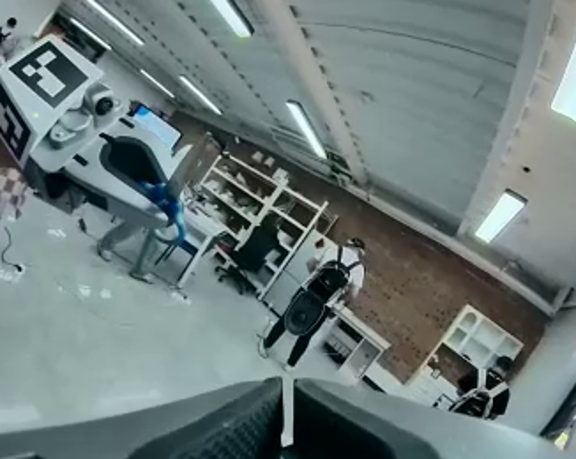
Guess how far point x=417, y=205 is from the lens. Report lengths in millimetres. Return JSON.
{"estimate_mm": 4448}
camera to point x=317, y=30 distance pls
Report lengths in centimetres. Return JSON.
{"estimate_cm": 230.1}
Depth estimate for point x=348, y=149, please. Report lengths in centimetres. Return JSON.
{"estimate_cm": 420.0}
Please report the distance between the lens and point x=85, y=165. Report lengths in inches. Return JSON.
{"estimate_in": 7.6}
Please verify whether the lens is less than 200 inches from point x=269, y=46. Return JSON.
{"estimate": true}
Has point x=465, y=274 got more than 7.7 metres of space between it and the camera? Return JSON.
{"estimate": false}
